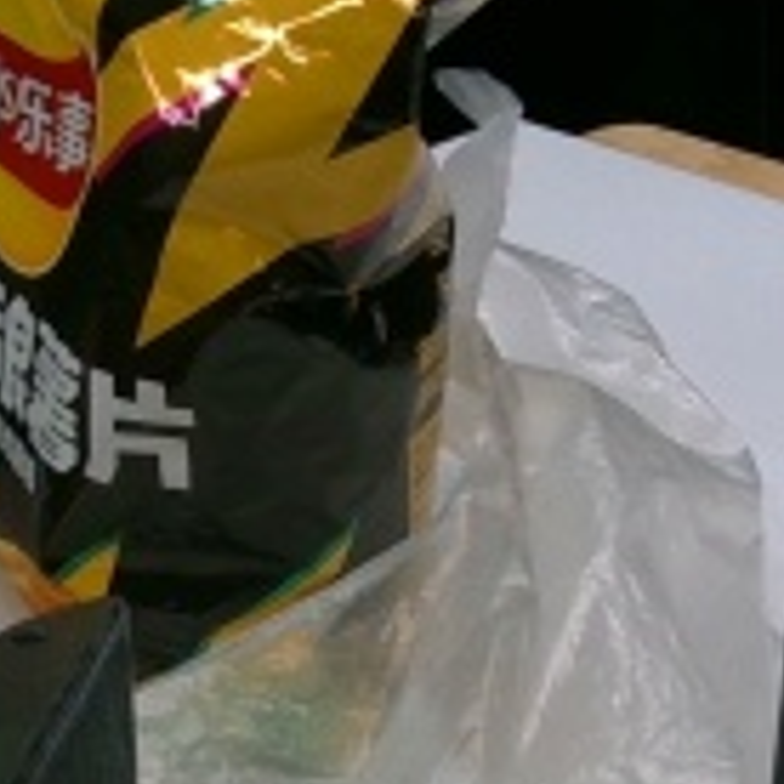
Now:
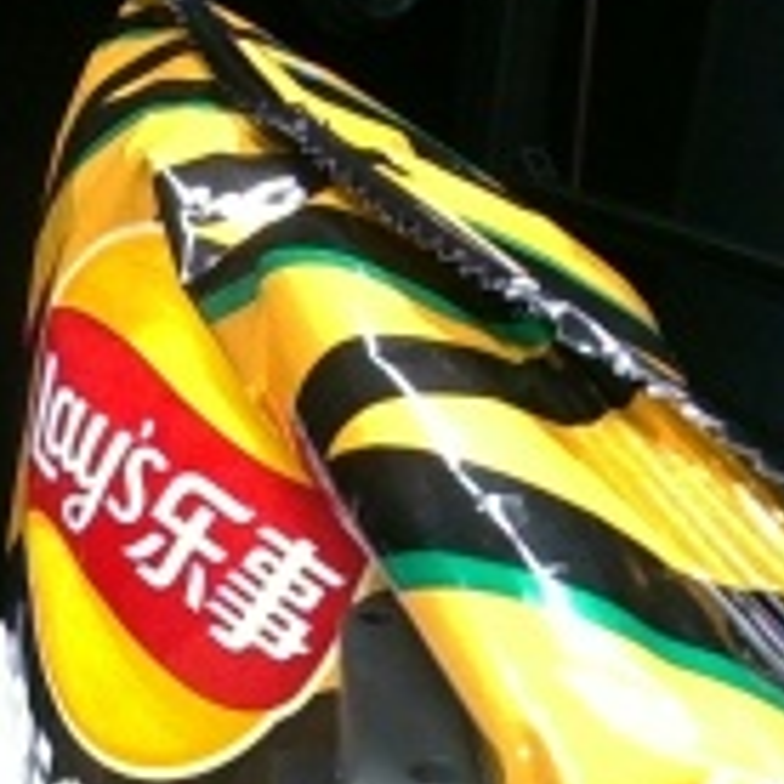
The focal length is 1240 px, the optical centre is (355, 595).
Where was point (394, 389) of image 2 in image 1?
moved
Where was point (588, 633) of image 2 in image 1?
moved
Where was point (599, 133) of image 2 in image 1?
out of view
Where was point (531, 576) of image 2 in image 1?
moved
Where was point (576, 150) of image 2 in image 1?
out of view
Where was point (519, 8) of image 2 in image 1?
out of view
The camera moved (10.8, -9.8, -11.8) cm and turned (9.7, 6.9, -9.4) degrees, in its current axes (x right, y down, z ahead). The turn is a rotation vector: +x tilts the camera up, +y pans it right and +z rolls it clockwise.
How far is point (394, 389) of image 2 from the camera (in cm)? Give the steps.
Same point in image 1: it moved, so can't triangulate
Depth ≈ 9.1 cm
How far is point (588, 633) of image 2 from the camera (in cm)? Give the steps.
Same point in image 1: it moved, so can't triangulate
Depth ≈ 7.7 cm
